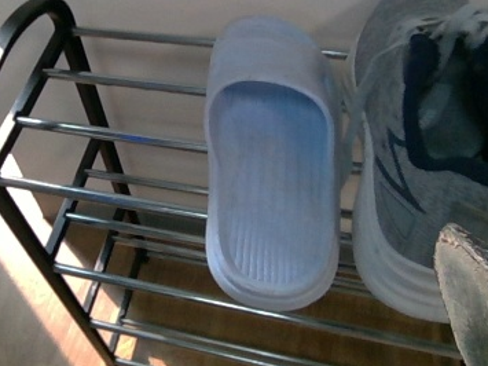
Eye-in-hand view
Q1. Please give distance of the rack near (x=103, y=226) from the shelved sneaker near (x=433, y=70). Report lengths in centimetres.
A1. roughly 39.2 cm

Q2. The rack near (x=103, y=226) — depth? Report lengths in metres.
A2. Maybe 0.603 m.

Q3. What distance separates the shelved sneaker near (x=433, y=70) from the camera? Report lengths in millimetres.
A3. The shelved sneaker near (x=433, y=70) sits about 315 mm away.

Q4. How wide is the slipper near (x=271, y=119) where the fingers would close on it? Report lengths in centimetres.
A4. That'd be about 8.5 cm.

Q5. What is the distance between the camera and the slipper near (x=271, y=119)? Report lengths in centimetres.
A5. Close to 40.9 cm.

